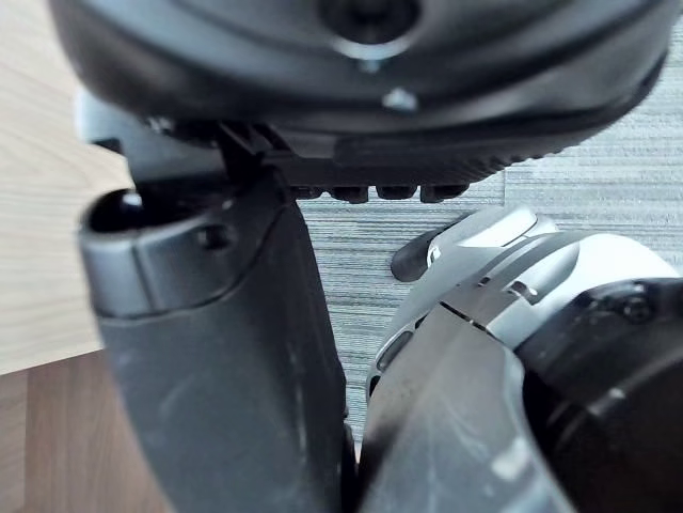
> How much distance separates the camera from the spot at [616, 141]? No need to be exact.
557 mm
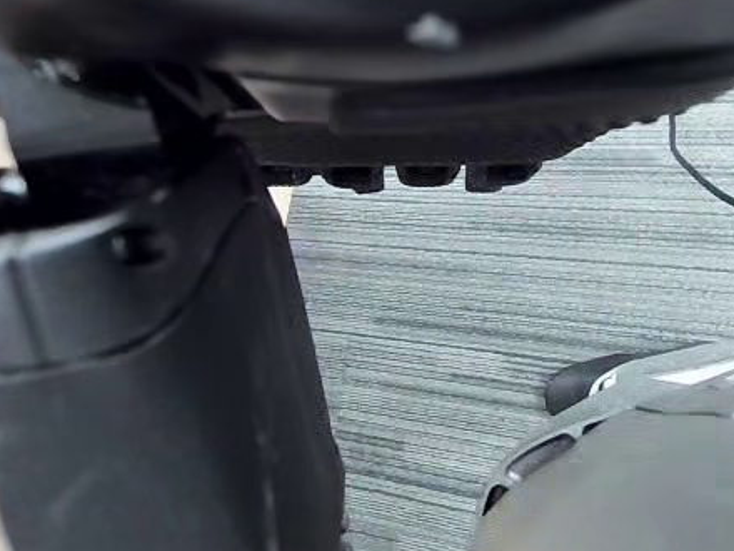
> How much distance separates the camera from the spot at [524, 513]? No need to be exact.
116 mm
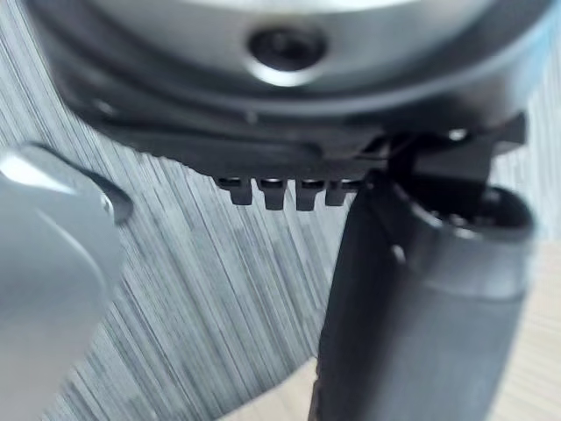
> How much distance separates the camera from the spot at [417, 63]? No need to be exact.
44 mm
